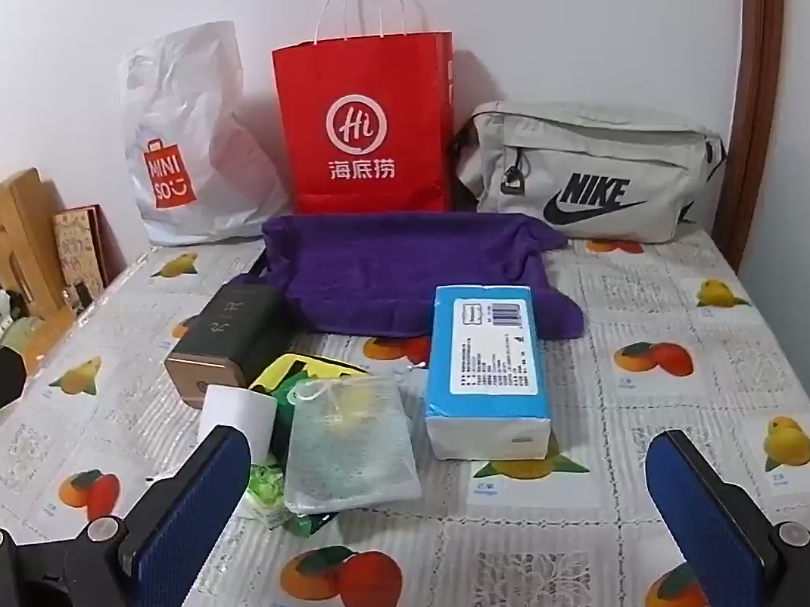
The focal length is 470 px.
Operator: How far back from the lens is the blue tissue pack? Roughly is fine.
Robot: 33 centimetres
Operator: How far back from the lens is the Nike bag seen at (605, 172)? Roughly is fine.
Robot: 58 centimetres
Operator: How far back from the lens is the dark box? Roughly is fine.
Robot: 39 centimetres
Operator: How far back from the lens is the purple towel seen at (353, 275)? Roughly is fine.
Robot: 56 centimetres
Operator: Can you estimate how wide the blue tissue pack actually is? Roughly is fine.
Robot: 9 centimetres
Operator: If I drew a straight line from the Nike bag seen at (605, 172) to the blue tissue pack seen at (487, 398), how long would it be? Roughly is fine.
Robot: 39 centimetres
